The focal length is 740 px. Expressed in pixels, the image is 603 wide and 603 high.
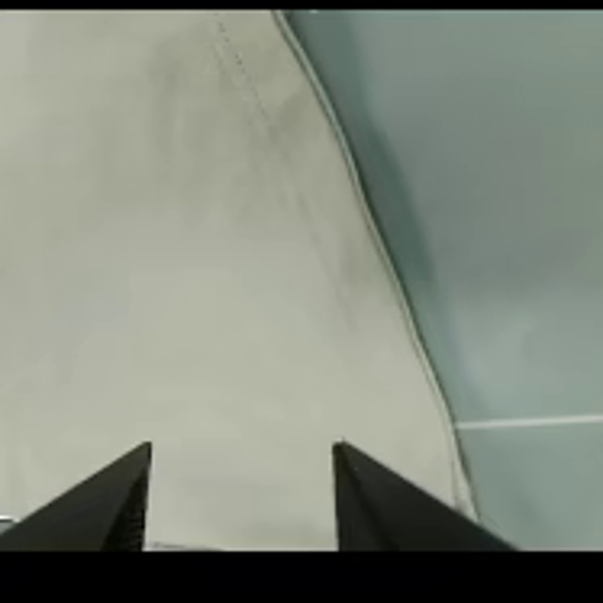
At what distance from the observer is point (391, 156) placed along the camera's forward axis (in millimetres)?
219

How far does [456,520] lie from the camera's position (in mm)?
147

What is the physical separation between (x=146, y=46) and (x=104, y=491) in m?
0.16

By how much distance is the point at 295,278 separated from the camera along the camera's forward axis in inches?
9.98

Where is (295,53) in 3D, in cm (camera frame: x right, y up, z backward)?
(-0.2, 7.4, -22.2)

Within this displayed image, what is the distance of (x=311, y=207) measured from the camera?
0.785 feet

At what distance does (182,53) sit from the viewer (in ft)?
0.80

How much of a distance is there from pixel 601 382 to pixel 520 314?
2.8 centimetres

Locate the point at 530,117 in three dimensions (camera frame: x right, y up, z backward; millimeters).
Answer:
(58, 47, -195)

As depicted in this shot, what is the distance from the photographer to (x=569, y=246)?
0.664ft

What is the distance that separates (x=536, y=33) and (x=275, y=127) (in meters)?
0.08

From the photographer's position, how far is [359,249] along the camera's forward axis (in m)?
0.24

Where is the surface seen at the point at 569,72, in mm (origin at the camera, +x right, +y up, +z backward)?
(64, 55, -187)

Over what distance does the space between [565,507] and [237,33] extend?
0.583 ft

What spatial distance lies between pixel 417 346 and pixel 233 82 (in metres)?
0.10

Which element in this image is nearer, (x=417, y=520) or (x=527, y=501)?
(x=417, y=520)

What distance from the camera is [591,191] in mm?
194

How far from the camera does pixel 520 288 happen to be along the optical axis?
8.43 inches

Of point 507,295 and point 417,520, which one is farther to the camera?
point 507,295

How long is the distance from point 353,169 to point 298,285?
0.05 meters
